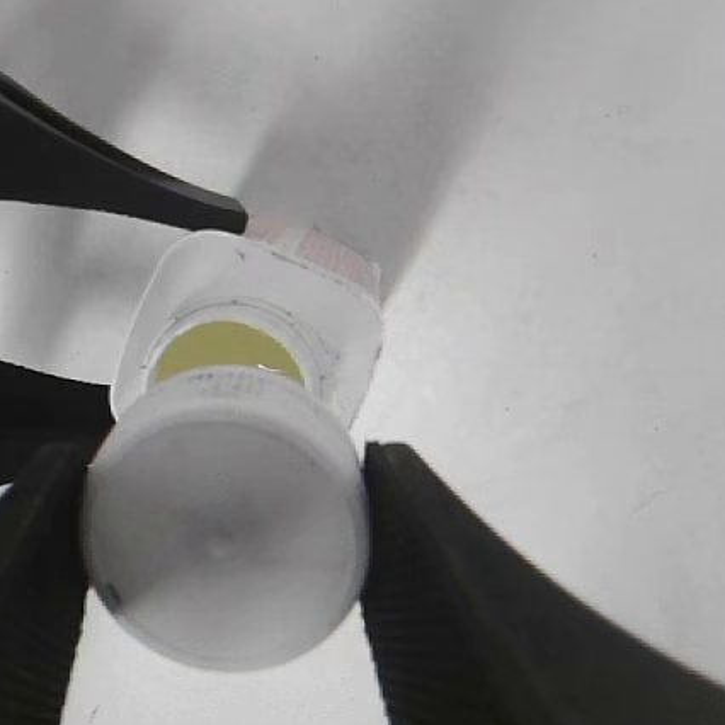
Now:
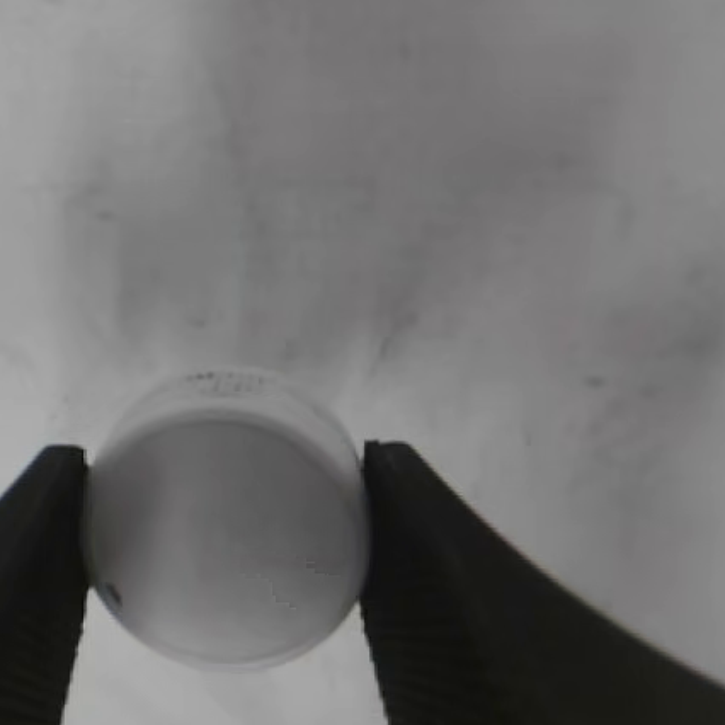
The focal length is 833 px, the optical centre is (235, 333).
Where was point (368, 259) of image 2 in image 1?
out of view
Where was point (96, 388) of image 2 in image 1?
[719, 398]
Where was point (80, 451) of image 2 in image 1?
on the gripper
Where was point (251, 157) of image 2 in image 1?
out of view
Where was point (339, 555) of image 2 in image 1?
moved
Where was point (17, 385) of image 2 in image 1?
[679, 379]
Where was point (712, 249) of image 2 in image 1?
out of view
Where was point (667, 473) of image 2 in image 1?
out of view
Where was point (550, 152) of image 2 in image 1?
out of view
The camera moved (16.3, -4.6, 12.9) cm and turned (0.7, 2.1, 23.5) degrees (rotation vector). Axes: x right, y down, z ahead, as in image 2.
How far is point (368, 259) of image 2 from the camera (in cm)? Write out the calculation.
Match in image 1: out of view, so can't triangulate
Depth ≈ 13.6 cm
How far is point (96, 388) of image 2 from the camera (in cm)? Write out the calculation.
Match in image 1: (719, 398)
Lens distortion: small
Corrected for the turn = (719, 398) rotated by (-0.7, -2.1, -23.5) degrees = (668, 218)
Disparity in x = 668 - 96 = 572 px
Pixels from centre = 668 - 235 = 433 px
Depth = (focal length * move right - pixels from centre * move ahead) / disparity = (833 * 16.3 - 433 * 12.9) / 572 = (13577.9 - 5585.7) / 572 = 7992.2 / 572 = 14.0 cm
